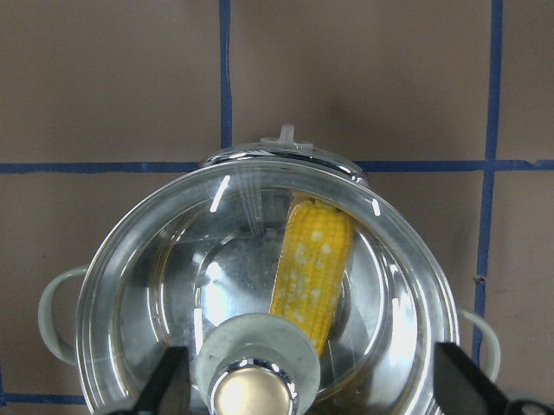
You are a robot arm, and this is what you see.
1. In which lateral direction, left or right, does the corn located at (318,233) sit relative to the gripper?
right
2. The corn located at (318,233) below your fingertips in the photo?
no
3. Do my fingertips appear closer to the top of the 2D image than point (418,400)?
yes
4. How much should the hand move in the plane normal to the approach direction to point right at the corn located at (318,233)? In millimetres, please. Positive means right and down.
(15, -29)
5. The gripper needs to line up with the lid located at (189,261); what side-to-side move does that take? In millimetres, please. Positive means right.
-91
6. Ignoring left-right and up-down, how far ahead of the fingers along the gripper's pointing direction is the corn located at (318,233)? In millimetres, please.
130
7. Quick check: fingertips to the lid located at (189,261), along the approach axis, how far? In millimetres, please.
188
